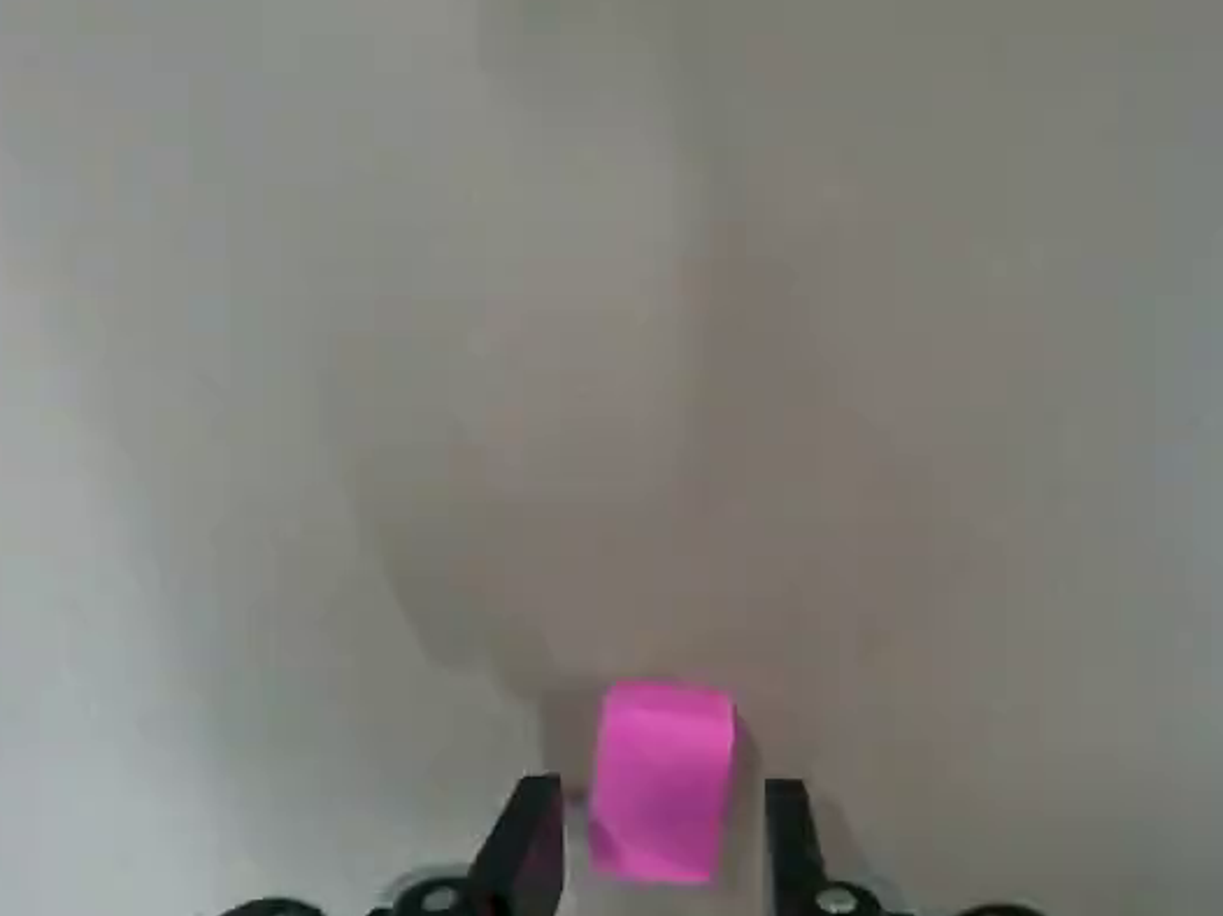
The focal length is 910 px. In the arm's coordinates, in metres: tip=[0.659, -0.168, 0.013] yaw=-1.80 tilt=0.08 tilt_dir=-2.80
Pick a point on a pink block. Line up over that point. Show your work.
Pink block: at (666, 745)
Where the gripper would land: (665, 816)
Error right in the image ≈ 0.000 m
Error up in the image ≈ 0.013 m
Image right, in the arm's axes = (cos(yaw), sin(yaw)) = (cos(-1.80), sin(-1.80)) = (-0.227, -0.974)
Image up, in the arm's axes = (-sin(yaw), cos(yaw)) = (0.974, -0.227)
Move = error right * image right + error up * image up = 0.000 * (-0.227, -0.974) + 0.013 * (0.974, -0.227) = (0.013, -0.003) m
Target = tip + move = (0.659, -0.168) + (0.013, -0.003) = (0.672, -0.171) m
Distance to move = sqrt(0.013^2 + (-0.003)^2) = 0.013 m
Lined up to begin with (within 0.02 m)? 0.013 < 0.02, so yes
